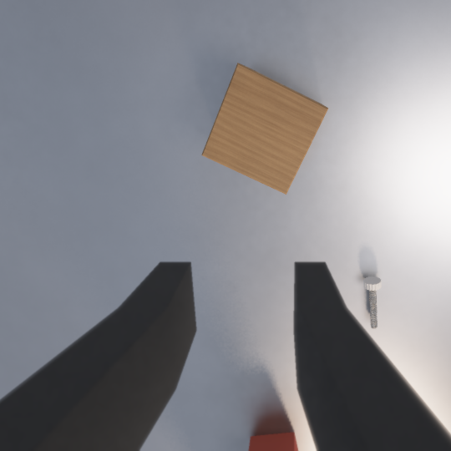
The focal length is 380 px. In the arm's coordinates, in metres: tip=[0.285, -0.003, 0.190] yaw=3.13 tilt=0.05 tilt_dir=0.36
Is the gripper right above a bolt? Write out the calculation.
Bolt: pixel (372, 286)
Going straight down, the gripper lands at: (273, 179)
Error right in the image ≈ 0.068 m
Error up in the image ≈ -0.070 m
Image right, in the arm's axes = (cos(yaw), sin(yaw)) = (cos(3.13), sin(3.13)) = (-1.000, 0.012)
Image up, in the arm's axes = (-sin(yaw), cos(yaw)) = (-0.012, -1.000)
Move = error right × image right + error up × image up = 0.068 × (-1.000, 0.012) + (-0.070) × (-0.012, -1.000) = (-0.067, 0.071) m
New position = tip + move = (0.285, -0.003) + (-0.067, 0.071) = (0.218, 0.068) m
Distance to move = √((-0.067)² + 0.071²) = 0.098 m
Lined up (within 0.02 m)? 0.098 ≥ 0.02, so no
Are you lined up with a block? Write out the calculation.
Block: pixel (263, 129)
Going straight down, the gripper lands at: (273, 179)
Error right in the image ≈ -0.002 m
Error up in the image ≈ 0.037 m
Image right, in the arm's axes = (cos(yaw), sin(yaw)) = (cos(3.13), sin(3.13)) = (-1.000, 0.012)
Image up, in the arm's axes = (-sin(yaw), cos(yaw)) = (-0.012, -1.000)
Move = error right × image right + error up × image up = -0.002 × (-1.000, 0.012) + 0.037 × (-0.012, -1.000) = (0.002, -0.037) m
New position = tip + move = (0.285, -0.003) + (0.002, -0.037) = (0.287, -0.040) m
Distance to move = √(0.002² + (-0.037)²) = 0.037 m
Lined up (within 0.02 m)? 0.037 ≥ 0.02, so no
